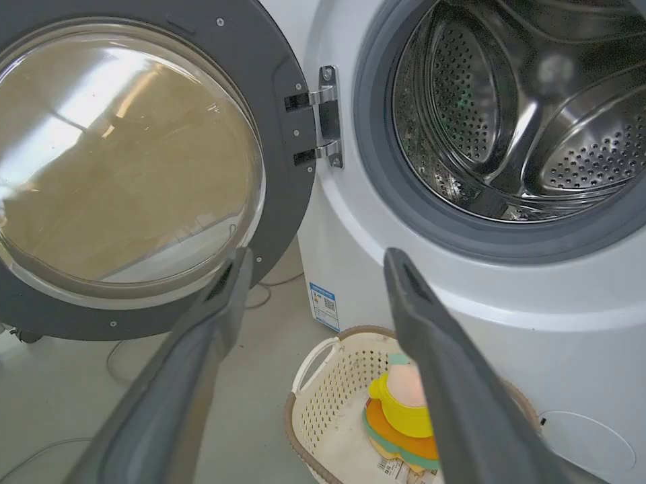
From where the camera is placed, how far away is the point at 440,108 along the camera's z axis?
758 mm

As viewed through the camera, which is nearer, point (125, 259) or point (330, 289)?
point (125, 259)

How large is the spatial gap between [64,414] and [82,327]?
16.14 inches

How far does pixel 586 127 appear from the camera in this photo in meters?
0.588

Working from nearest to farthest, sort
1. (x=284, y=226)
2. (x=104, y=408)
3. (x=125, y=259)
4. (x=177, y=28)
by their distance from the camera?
(x=177, y=28), (x=125, y=259), (x=284, y=226), (x=104, y=408)

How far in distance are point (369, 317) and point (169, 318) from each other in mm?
341

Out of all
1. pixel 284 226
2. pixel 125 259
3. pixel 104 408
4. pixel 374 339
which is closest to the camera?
pixel 125 259

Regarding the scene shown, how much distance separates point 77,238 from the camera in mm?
350

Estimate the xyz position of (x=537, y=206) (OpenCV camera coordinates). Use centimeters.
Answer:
(44.3, -7.4, 68.3)

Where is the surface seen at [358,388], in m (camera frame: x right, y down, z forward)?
(0.065, 0.269, 0.605)

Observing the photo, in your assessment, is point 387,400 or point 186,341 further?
point 387,400

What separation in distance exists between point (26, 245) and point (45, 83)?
17.1 cm

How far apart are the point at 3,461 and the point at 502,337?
35.05 inches

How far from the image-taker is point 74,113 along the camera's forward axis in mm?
297

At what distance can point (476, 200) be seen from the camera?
69.8 centimetres

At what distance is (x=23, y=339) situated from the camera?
0.814 metres

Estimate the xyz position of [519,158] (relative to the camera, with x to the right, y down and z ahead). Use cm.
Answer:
(40.7, -17.4, 68.6)

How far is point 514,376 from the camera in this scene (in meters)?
0.452

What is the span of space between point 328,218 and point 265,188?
156mm

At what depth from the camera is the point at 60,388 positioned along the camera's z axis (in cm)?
69.7

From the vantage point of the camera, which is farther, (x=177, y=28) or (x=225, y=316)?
(x=177, y=28)

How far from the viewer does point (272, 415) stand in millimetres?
611

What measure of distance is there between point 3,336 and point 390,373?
0.989 m
